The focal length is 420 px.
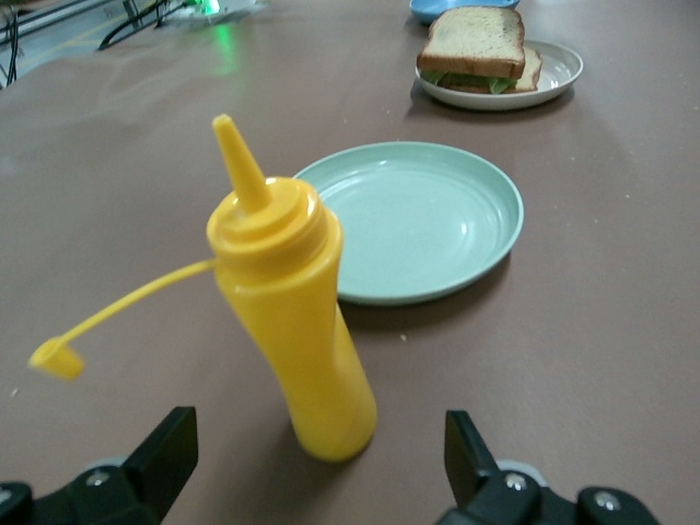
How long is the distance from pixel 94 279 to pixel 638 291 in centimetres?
40.9

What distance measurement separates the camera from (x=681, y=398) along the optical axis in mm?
224

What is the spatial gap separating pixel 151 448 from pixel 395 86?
55.1 cm

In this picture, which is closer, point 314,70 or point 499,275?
point 499,275

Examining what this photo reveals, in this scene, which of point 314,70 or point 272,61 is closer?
point 314,70

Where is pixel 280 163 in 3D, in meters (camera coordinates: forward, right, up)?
(0.453, -0.077, 0.108)

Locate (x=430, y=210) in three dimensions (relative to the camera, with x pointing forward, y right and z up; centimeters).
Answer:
(35.6, 6.5, 4.5)

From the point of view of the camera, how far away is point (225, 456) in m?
0.229

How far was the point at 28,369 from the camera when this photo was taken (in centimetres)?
28.7

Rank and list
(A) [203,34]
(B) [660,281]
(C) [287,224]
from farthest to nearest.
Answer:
1. (A) [203,34]
2. (B) [660,281]
3. (C) [287,224]

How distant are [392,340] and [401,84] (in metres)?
0.422

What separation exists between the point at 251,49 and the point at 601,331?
0.743 meters

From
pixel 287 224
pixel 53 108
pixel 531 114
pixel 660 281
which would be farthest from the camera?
pixel 53 108

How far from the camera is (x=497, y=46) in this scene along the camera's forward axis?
47.7 cm

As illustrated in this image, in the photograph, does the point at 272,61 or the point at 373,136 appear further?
the point at 272,61

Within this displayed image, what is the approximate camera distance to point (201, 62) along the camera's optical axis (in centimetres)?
73.3

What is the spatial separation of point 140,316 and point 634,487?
0.318 meters

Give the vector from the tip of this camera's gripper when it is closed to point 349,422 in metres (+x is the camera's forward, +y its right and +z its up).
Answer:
(0.039, 0.009, -0.016)

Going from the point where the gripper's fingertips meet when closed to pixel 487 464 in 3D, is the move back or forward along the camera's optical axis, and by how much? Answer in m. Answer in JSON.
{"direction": "back", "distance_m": 0.051}

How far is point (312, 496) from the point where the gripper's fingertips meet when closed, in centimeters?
7.3

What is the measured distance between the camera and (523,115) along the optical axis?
1.553 feet

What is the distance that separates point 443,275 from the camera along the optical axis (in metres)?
0.295

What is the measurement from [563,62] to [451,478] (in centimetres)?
56.2

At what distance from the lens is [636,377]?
23.5 centimetres

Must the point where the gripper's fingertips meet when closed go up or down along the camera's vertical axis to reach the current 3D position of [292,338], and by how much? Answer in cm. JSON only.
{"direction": "up", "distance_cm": 3.3}

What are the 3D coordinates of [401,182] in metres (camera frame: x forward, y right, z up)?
(0.386, 0.045, 0.075)

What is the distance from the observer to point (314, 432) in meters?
0.203
